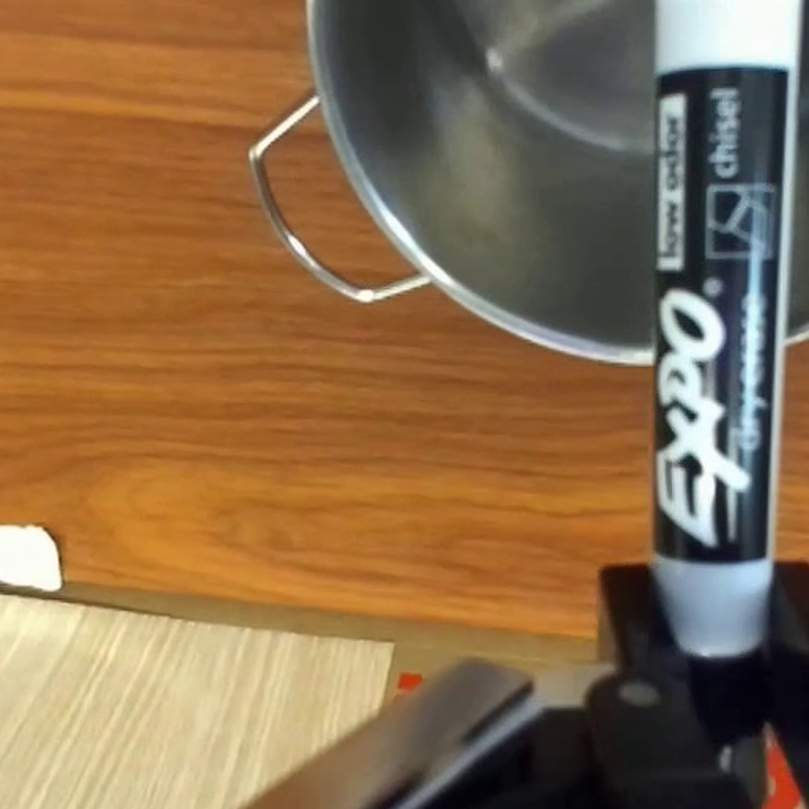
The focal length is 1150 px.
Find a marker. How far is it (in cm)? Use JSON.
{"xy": [743, 197], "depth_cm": 13.4}
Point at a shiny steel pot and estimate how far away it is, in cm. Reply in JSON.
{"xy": [483, 36], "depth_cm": 21.5}
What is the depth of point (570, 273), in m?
0.194
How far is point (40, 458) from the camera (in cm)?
31.2
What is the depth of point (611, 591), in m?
0.160
